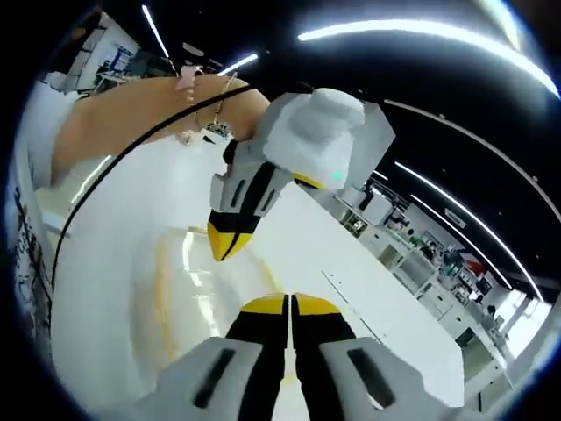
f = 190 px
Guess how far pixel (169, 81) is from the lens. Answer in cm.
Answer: 12.1 cm.
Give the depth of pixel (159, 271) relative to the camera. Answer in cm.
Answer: About 20.3 cm.
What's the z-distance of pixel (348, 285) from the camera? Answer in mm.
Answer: About 499 mm from the camera.
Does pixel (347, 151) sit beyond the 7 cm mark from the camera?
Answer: yes
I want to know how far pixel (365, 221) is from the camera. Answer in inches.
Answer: 94.0 in or so.
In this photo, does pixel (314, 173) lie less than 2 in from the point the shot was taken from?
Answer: no
